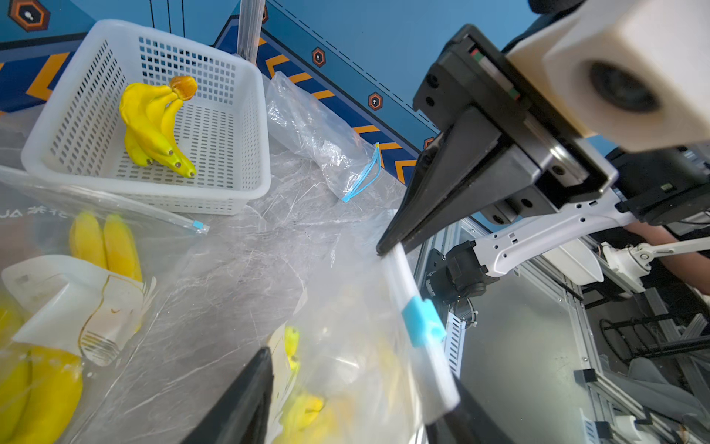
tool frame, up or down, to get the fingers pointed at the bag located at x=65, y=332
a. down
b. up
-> a
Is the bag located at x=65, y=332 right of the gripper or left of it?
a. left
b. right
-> a
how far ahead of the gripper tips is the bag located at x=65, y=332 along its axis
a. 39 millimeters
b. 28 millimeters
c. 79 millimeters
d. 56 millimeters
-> c
